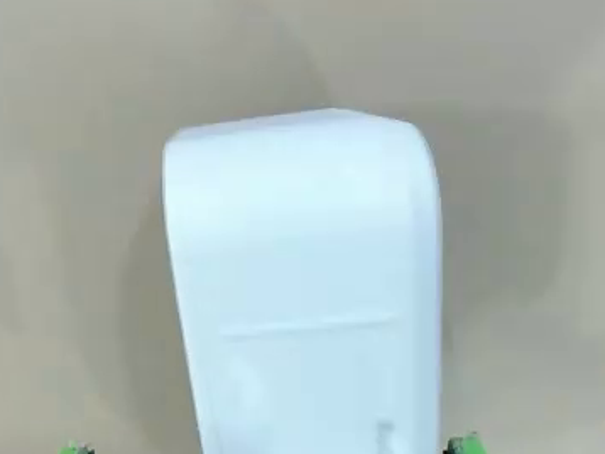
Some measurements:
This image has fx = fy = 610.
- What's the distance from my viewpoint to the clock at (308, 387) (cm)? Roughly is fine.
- It's roughly 11 centimetres from the lens.
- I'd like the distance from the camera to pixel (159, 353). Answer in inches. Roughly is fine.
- Maybe 7 inches.
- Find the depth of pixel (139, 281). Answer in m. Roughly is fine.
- I'd estimate 0.17 metres.
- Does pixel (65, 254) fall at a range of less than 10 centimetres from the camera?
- No
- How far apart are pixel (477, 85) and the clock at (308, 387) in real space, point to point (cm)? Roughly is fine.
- Approximately 11 centimetres.
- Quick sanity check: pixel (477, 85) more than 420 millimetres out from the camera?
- No
